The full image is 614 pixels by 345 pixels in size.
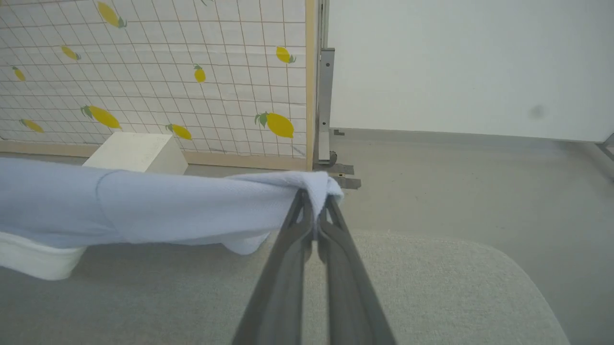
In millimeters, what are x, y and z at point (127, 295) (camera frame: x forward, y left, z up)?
(245, 193, -133)

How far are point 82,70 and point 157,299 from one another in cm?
75.0

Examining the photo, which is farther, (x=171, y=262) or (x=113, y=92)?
(x=113, y=92)

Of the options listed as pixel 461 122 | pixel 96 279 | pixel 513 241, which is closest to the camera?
pixel 96 279

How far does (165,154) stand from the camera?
29.91 inches

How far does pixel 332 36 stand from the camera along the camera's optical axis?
0.703 m

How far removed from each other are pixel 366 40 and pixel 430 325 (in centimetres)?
72.5

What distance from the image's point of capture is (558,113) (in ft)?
2.659

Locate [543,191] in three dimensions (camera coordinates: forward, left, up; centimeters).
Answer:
(80.7, -83.4, -7.2)

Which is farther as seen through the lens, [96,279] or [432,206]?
[432,206]

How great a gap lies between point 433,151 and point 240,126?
74.6cm

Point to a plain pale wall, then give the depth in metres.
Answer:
(455, 63), 0.726 metres

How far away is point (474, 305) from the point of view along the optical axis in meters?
0.250

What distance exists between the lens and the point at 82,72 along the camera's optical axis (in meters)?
0.642

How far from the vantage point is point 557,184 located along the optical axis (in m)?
0.826

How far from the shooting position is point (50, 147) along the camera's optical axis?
0.882 metres

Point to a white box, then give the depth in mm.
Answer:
(136, 151), 736 mm

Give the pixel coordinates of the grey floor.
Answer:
[455,182]

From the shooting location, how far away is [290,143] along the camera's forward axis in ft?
2.565

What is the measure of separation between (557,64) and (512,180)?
0.399m
